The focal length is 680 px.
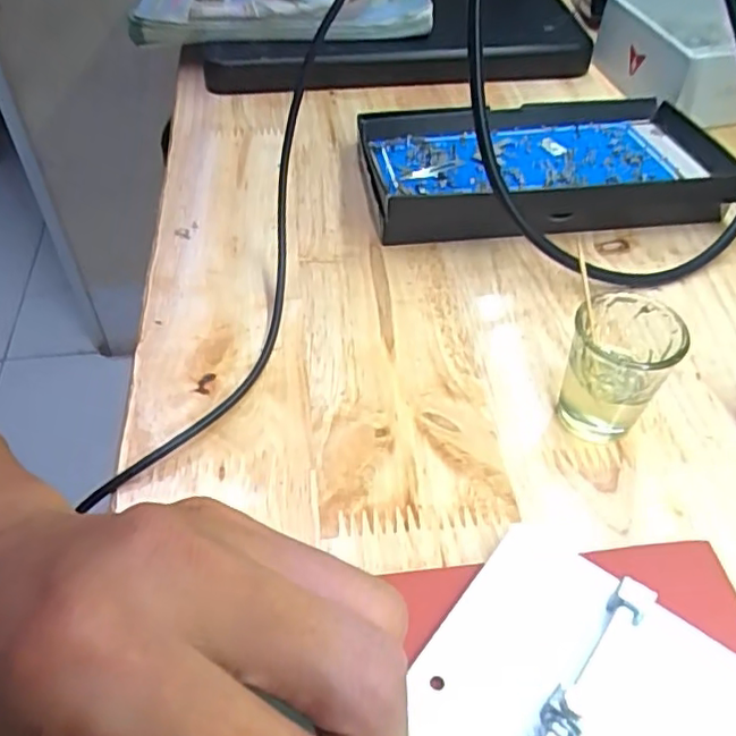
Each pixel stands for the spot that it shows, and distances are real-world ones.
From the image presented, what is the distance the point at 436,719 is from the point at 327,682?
77 millimetres

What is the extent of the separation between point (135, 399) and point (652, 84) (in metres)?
0.345

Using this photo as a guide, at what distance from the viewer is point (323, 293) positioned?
1.036 ft

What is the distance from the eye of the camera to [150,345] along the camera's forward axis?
29.1 centimetres

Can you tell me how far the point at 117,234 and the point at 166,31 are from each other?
25.17 inches

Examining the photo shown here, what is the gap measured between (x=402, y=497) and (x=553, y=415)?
73 mm

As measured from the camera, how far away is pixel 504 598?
0.699 feet

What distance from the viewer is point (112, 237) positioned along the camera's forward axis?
101.0cm

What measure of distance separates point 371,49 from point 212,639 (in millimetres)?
406

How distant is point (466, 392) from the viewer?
279 mm

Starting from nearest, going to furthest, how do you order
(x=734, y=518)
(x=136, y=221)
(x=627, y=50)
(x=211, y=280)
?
(x=734, y=518)
(x=211, y=280)
(x=627, y=50)
(x=136, y=221)

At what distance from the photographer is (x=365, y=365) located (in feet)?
0.938

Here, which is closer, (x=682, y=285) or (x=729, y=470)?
(x=729, y=470)

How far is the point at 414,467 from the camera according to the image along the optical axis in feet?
0.837

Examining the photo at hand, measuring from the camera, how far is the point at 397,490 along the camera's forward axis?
0.815 ft

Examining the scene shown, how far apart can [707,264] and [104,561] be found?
30.2 cm

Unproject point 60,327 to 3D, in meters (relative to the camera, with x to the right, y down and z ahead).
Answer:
(-0.556, -0.074, 1.207)

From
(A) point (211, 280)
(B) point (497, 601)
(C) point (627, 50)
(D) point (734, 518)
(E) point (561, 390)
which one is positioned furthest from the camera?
(C) point (627, 50)

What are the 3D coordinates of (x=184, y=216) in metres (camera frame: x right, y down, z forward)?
(-0.095, -0.079, 0.349)

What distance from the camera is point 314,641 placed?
0.129 metres

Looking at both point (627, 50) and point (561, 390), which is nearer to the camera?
point (561, 390)

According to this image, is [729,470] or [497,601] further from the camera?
[729,470]

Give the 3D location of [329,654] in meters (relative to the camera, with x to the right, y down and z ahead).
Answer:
(-0.007, 0.054, 0.129)
